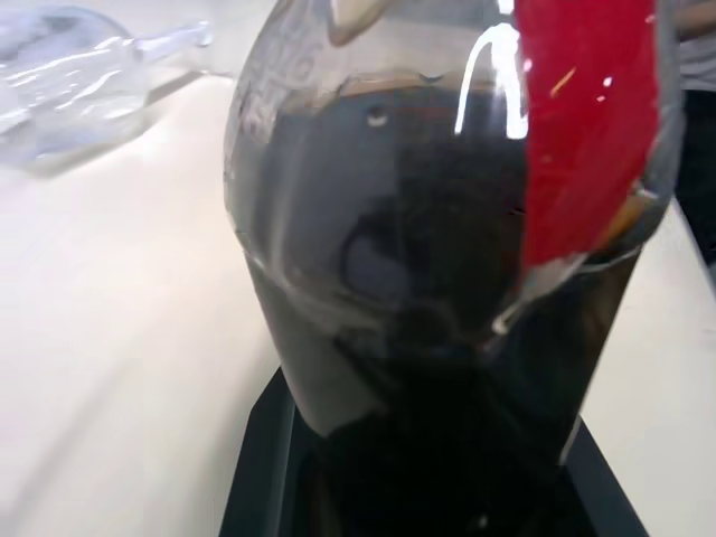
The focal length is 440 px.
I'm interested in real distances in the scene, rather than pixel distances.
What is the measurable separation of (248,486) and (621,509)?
4.9 centimetres

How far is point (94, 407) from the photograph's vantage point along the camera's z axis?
5.68 inches

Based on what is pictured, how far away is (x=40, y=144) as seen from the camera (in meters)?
0.247

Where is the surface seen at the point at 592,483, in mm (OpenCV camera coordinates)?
(32, 29, 59)

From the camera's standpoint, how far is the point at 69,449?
135 mm

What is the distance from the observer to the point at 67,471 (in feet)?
0.428

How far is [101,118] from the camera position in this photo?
0.261 meters

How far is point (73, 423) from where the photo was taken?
0.461 feet

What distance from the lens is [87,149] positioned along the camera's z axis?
0.857 ft

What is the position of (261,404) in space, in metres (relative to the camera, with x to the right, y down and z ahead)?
(-0.015, 0.021, 0.069)

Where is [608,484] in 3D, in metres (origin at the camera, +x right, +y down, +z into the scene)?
(0.034, 0.029, 0.059)

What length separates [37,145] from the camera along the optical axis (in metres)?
0.247

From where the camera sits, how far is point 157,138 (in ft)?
0.903
